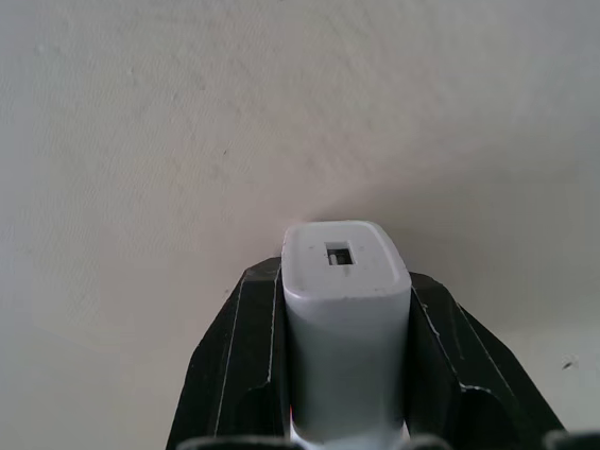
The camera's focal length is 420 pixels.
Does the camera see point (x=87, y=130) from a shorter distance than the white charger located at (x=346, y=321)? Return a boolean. false
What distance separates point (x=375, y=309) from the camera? 6.9cm
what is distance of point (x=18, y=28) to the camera 8.8cm
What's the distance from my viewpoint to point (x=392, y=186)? 9.8cm
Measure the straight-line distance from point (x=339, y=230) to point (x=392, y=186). 2.1cm
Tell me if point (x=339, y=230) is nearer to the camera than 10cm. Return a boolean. true
